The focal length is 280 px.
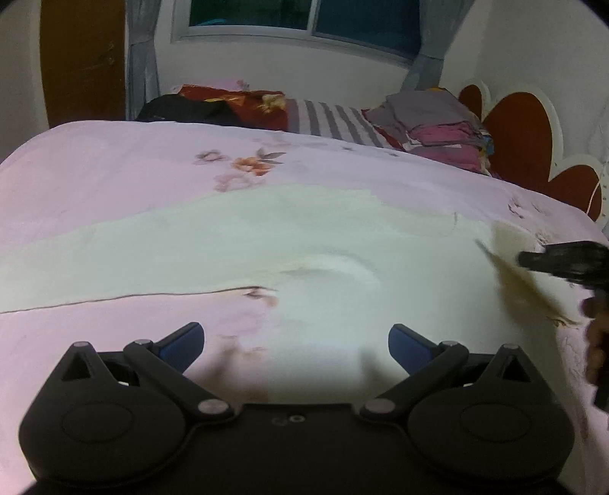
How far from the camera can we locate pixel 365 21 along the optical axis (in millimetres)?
1325

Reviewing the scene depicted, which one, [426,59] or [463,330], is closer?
[463,330]

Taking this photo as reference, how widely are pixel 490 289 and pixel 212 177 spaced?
38.3cm

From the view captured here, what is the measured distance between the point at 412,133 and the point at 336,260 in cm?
130.3

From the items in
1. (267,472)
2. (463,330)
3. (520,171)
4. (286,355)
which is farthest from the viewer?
(520,171)

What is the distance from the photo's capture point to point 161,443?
0.043 metres

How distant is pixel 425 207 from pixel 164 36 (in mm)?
1911

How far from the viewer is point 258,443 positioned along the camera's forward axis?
4.9cm

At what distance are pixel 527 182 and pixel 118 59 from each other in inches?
101.11

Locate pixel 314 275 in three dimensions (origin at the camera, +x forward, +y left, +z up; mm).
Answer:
(262, -14, -16)

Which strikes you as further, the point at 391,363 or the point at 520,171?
the point at 520,171

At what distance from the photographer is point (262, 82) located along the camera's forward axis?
1572 mm

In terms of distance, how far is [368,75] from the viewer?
5.158ft

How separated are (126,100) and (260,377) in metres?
2.001

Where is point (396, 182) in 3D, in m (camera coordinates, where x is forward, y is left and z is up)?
(0.431, -0.158, 0.124)

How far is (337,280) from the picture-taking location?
0.264m

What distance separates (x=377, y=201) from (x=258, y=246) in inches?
7.50

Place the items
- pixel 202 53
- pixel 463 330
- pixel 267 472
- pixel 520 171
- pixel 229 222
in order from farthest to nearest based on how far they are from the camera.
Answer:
pixel 202 53 > pixel 520 171 > pixel 229 222 > pixel 463 330 > pixel 267 472

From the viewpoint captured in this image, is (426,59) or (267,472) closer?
(267,472)

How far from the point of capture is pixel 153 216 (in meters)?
0.280

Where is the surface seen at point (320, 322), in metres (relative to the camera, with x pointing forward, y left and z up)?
(0.228, -0.017, -0.052)

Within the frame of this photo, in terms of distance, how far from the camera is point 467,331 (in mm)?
246

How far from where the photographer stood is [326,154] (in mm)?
448
